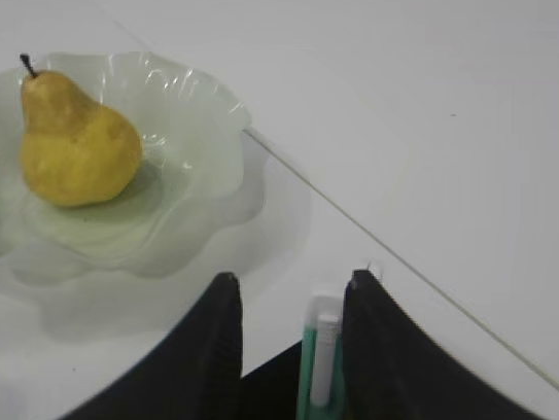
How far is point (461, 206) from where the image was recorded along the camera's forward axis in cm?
36.8

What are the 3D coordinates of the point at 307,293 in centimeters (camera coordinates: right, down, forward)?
(1.7, 5.0, 30.8)

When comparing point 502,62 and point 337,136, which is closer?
point 337,136

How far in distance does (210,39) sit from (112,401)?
0.545 m

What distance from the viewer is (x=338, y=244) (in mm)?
338

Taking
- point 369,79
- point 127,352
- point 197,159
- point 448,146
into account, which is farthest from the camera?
point 369,79

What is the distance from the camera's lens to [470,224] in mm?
354

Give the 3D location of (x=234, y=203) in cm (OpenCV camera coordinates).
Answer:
(-3.3, -0.5, 36.6)

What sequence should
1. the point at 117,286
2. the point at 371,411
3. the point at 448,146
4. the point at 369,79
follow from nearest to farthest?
the point at 371,411 < the point at 117,286 < the point at 448,146 < the point at 369,79

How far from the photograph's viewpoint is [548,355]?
28.1 cm

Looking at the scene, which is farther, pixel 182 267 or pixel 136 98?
pixel 136 98

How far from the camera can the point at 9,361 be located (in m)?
0.273

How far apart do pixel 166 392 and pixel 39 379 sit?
0.747 ft

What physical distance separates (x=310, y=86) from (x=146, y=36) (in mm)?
208

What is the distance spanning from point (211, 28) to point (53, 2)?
213 mm

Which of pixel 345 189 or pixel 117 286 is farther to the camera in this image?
pixel 345 189

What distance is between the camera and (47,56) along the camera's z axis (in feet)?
1.279

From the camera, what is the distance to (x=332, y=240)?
34.1cm

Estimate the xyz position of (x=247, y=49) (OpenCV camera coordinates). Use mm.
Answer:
(-35, -176, 549)

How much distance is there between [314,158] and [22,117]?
0.222 metres

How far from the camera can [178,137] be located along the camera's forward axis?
397mm

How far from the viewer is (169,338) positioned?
0.087m

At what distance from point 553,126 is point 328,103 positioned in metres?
0.203
